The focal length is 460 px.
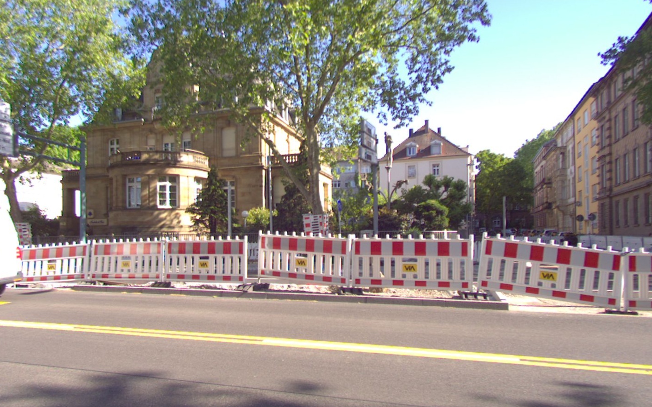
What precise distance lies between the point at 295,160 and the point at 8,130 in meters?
18.7

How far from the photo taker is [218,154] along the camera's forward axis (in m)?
35.6

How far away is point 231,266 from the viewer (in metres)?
23.0

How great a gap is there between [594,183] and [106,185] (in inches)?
1856

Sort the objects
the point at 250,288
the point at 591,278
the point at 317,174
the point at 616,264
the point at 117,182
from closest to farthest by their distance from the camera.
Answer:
the point at 616,264
the point at 250,288
the point at 591,278
the point at 317,174
the point at 117,182

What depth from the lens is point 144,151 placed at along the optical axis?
31763mm

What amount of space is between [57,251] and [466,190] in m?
30.3

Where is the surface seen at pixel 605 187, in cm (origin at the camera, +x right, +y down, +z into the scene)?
(2513, -130, 4440)

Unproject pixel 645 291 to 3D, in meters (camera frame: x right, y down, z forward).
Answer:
(8.16, 2.21, 12.53)

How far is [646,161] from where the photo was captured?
1382 inches

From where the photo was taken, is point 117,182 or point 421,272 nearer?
point 421,272

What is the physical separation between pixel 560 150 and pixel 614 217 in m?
23.6

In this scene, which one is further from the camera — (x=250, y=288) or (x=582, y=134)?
(x=582, y=134)

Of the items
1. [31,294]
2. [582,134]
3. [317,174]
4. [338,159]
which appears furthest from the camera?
[582,134]

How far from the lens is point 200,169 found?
3402 cm

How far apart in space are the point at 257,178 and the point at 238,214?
302 cm

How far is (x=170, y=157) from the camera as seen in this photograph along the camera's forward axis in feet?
106

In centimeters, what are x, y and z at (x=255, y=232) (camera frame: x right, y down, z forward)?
(-460, 185, 2924)

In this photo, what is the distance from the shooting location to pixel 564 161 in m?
65.6

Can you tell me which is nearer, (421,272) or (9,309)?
(9,309)

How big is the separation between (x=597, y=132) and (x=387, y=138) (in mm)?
27981

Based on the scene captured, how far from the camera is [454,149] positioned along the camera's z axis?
6511cm

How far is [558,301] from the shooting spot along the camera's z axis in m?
9.62
